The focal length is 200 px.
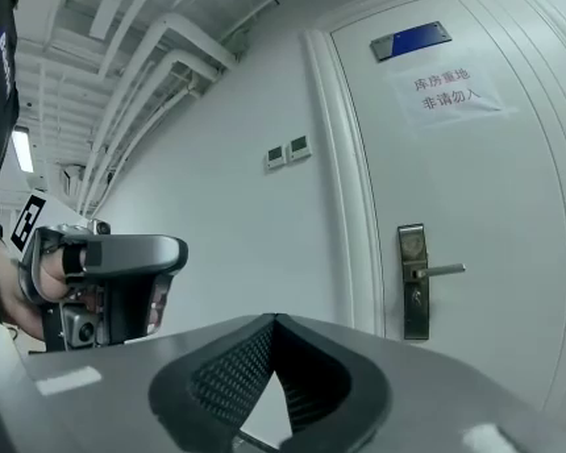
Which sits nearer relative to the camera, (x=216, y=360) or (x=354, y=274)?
(x=216, y=360)

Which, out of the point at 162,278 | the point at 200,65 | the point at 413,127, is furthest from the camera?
the point at 200,65

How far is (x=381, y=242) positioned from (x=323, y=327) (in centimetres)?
54.4

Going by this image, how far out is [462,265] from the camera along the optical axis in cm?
38.4

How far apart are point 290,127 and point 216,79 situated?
2.654 ft

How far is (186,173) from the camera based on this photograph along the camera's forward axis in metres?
1.196

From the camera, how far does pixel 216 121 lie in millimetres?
1047

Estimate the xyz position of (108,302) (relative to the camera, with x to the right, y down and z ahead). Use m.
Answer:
(-0.149, 0.067, 0.134)

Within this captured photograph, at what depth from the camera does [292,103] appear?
2.462 feet

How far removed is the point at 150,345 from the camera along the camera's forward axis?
0.065 m

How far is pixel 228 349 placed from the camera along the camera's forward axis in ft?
0.229

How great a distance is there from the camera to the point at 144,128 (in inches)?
55.18

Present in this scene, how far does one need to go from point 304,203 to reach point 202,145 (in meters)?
0.812

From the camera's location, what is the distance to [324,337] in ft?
0.264

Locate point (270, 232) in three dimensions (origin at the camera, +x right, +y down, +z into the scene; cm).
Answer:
(-5.0, 2.4, 78.6)

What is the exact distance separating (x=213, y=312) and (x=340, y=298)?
0.690 m

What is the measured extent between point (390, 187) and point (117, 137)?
85.78 inches

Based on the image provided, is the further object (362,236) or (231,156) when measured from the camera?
(231,156)

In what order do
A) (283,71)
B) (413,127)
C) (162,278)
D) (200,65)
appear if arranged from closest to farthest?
(162,278) → (413,127) → (283,71) → (200,65)

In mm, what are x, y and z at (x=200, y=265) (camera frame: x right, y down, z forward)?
(-453, 217, 1049)

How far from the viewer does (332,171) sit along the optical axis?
0.626 metres

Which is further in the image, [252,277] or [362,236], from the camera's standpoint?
[252,277]

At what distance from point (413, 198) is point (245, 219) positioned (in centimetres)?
65.1
